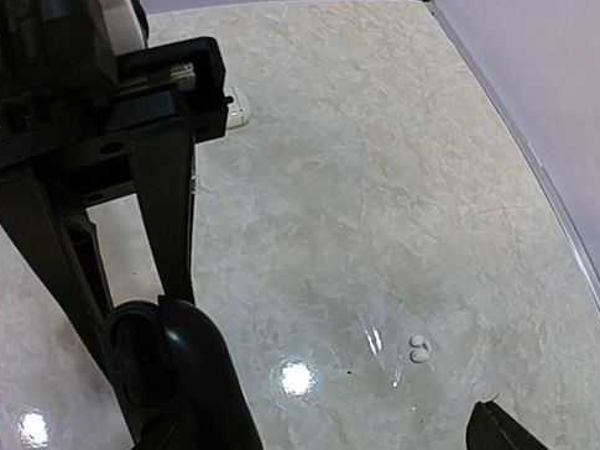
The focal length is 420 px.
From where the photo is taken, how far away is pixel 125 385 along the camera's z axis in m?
0.110

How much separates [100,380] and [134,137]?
313mm

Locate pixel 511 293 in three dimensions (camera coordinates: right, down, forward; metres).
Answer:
(0.244, 0.081, 0.444)

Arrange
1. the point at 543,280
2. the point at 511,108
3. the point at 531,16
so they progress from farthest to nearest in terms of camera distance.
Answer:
the point at 511,108 → the point at 531,16 → the point at 543,280

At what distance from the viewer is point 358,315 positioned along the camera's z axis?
1.340 feet

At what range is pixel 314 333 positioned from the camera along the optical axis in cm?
39.5

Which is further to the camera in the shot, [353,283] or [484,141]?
[484,141]

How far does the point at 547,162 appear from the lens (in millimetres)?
549

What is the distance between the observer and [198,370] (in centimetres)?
10.1

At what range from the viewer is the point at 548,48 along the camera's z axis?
0.488 meters

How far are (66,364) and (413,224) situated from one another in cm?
39.2

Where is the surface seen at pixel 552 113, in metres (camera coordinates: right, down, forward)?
(0.361, -0.161, 0.517)

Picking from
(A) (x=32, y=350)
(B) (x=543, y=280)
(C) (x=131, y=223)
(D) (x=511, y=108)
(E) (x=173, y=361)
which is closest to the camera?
(E) (x=173, y=361)

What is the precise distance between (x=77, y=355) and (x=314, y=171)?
1.043 ft

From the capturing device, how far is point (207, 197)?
44.0 centimetres

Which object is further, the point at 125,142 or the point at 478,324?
the point at 478,324

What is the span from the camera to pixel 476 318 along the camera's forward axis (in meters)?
0.424

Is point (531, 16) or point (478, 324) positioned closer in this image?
point (478, 324)

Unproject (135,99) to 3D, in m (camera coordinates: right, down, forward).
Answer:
(-0.051, -0.038, 0.119)

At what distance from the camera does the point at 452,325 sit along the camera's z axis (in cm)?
41.7

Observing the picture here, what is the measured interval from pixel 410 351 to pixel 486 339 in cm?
9.4

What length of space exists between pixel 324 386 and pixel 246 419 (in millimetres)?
290

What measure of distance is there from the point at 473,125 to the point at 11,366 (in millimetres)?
633
